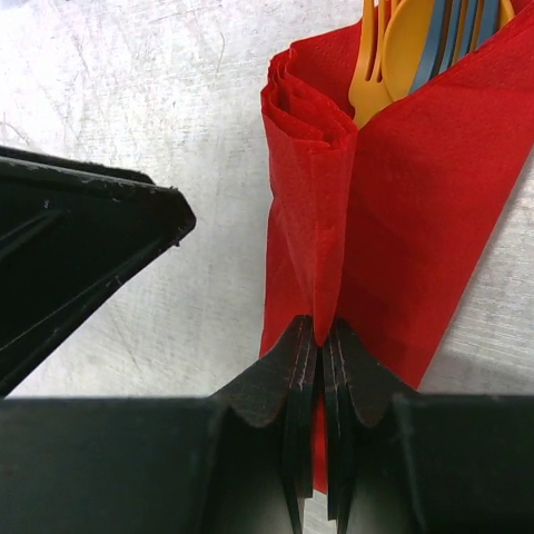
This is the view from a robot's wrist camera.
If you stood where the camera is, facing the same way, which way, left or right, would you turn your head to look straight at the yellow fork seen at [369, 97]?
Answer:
right
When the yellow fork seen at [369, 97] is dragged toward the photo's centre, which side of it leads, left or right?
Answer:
left
